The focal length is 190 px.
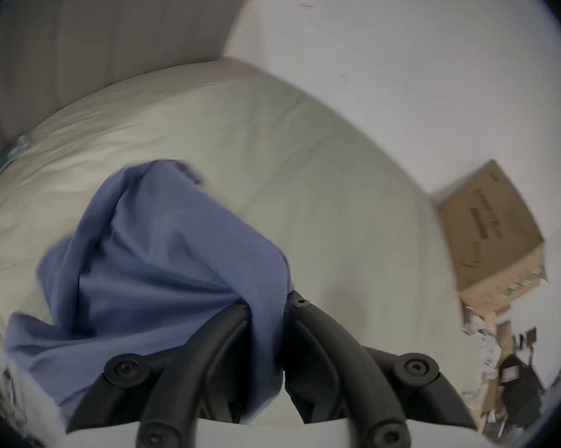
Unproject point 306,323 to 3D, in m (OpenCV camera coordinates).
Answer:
(0.012, 0.043, 0.077)

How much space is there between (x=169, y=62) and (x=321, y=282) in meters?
0.80

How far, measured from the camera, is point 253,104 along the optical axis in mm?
488

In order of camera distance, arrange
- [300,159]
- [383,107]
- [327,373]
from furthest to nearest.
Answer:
[383,107] → [300,159] → [327,373]

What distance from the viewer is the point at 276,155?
1.319ft

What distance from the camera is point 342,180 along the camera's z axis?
0.48m

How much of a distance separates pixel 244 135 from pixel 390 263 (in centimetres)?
44.8

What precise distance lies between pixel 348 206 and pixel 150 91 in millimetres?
580

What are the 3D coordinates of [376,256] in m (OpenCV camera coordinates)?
(0.213, 0.074, 0.398)

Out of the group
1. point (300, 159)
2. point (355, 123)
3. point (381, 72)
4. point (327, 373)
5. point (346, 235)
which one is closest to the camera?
point (327, 373)

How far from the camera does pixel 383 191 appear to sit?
58.5 cm

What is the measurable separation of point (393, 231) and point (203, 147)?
0.52 m

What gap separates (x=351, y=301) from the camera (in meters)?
0.31

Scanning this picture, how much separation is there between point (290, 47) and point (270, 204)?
0.82 meters

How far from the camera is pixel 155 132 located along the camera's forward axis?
0.29 meters

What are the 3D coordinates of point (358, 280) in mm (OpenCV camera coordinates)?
(147, 108, 338)

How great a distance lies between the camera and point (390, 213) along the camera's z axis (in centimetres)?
52.8

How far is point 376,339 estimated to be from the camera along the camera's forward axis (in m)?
0.29

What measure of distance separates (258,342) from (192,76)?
70.5 centimetres

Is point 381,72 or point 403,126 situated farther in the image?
point 403,126

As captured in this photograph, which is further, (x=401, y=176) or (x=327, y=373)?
(x=401, y=176)

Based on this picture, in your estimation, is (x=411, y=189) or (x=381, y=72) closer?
(x=381, y=72)

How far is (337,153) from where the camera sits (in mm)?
548
